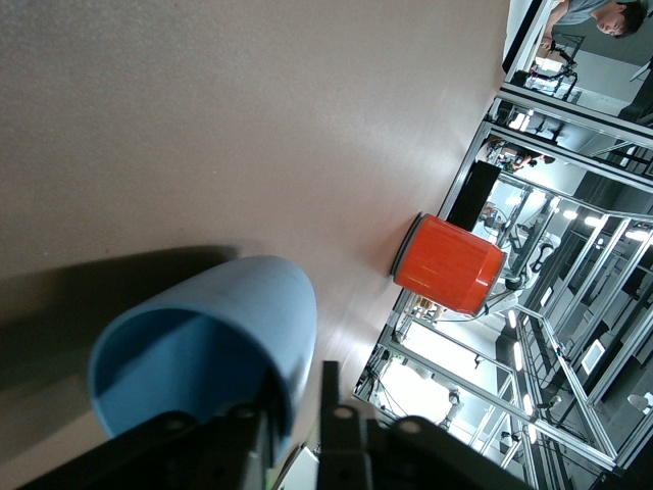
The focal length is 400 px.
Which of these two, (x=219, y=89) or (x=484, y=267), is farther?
(x=484, y=267)

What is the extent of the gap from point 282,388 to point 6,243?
93 mm

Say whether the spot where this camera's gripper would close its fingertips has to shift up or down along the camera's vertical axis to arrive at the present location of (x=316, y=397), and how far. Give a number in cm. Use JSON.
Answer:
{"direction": "down", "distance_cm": 22.3}

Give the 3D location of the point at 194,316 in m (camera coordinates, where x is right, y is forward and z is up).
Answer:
(-0.065, 0.189, -0.032)

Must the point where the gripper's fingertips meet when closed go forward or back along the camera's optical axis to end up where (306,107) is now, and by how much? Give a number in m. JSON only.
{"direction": "forward", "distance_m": 0.063}

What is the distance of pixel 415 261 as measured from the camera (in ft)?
2.768

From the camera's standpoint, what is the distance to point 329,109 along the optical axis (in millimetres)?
255

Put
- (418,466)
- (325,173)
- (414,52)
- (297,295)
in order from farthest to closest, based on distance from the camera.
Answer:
1. (414,52)
2. (325,173)
3. (297,295)
4. (418,466)

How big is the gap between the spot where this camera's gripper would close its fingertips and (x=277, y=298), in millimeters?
43

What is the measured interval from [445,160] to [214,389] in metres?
0.801

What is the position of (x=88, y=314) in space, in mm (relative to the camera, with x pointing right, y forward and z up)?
(-91, 148, -25)

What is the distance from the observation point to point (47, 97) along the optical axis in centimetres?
10.2

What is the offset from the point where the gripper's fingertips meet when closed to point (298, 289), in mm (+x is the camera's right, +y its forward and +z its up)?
(-5, 28, 43)

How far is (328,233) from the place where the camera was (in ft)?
1.200

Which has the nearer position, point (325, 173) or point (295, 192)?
point (295, 192)

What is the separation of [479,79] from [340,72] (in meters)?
0.653

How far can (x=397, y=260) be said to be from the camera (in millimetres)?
865

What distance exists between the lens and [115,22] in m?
0.110

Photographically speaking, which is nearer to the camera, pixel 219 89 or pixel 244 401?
pixel 244 401

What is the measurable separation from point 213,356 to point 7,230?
0.374ft

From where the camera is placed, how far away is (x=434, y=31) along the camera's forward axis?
1.249ft

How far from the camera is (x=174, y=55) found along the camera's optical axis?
5.19 inches

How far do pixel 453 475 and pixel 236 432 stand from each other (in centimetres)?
5.9

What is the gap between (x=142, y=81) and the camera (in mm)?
125

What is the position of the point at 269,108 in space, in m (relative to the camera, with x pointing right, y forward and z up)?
(-0.030, 0.195, 0.070)

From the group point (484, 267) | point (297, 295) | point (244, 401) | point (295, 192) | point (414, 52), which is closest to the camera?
point (244, 401)

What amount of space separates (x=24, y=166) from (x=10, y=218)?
0.015 metres
